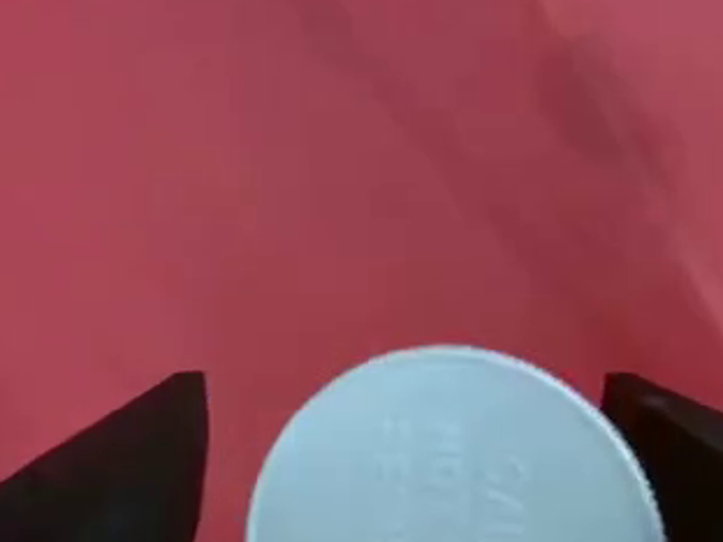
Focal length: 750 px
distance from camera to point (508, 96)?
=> approximately 154 millimeters
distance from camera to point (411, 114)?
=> approximately 158 millimeters
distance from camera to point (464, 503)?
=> approximately 81 millimeters
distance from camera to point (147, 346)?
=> approximately 165 millimeters
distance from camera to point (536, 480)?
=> approximately 80 millimeters
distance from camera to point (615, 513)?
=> approximately 79 millimeters
